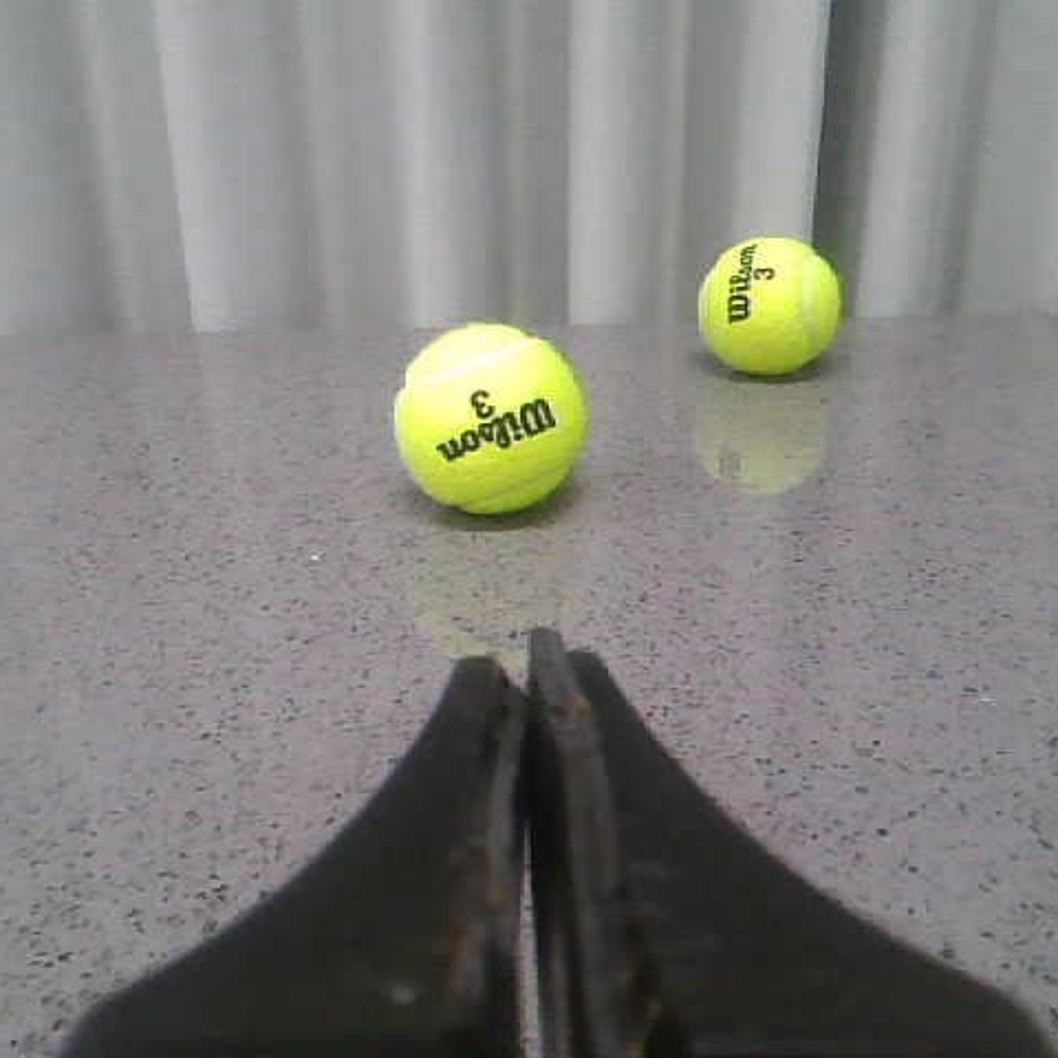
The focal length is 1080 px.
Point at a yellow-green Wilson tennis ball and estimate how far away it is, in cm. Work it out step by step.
Pixel: (768, 303)
Edges: (699, 305), (840, 305)
Size in the image = 840 - 699 = 141 px
Physical size ≈ 6.3 cm
Depth = focal length · physical size / size in the image = 1080 · 6.3 / 141 = 48.3 cm
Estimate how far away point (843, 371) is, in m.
0.527
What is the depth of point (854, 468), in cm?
40.8
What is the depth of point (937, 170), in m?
0.615
